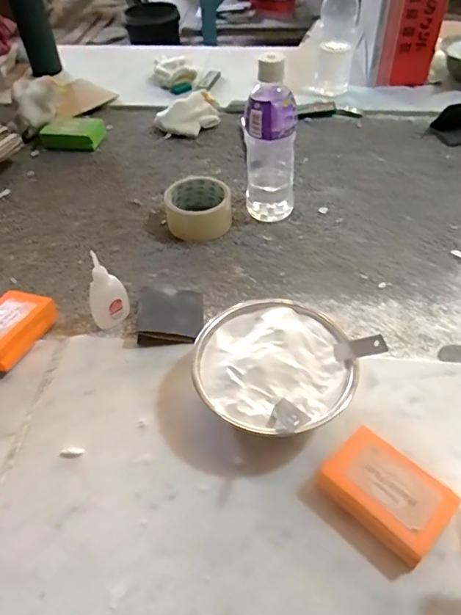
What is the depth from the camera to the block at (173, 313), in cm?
53.8
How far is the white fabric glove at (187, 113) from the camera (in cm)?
85.1
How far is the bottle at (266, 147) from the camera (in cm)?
61.6
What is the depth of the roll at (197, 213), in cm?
66.2
